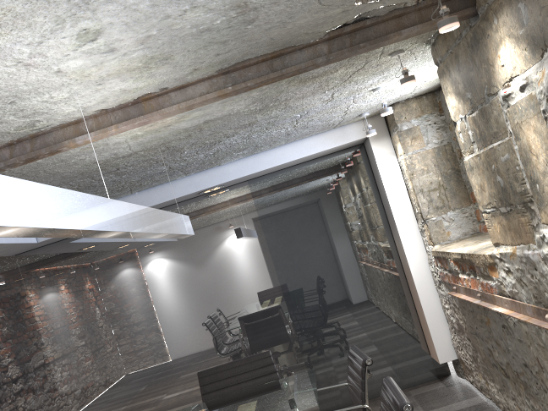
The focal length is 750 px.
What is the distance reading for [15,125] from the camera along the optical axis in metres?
2.79

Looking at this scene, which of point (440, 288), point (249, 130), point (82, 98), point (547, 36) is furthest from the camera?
point (440, 288)

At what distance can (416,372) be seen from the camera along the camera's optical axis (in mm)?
6058

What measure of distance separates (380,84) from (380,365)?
259 centimetres

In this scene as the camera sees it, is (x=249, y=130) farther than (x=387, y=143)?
No

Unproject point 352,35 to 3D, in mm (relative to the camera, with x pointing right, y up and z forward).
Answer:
(307, 665, 3008)

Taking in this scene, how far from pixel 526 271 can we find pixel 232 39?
164 centimetres

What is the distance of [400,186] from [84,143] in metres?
3.21

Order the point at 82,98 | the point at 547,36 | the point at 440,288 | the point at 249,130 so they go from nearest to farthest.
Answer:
the point at 547,36 < the point at 82,98 < the point at 249,130 < the point at 440,288

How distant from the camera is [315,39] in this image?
2960mm

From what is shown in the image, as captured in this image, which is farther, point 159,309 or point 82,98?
point 159,309

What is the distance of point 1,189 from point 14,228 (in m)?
0.09

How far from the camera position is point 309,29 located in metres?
2.79

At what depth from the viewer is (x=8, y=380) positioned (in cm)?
618

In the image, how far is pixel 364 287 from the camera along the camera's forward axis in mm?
6104

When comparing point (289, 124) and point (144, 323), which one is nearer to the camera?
point (289, 124)

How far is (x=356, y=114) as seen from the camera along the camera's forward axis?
5426 mm

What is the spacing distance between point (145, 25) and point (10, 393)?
4863 millimetres

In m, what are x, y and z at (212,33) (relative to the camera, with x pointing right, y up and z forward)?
(-0.20, 0.56, 2.47)

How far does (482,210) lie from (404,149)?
1776 millimetres

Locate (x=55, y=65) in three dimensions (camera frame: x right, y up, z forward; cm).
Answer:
(-66, 42, 228)

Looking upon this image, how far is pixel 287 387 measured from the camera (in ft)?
12.6

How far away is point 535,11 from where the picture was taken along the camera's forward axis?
2.39 m
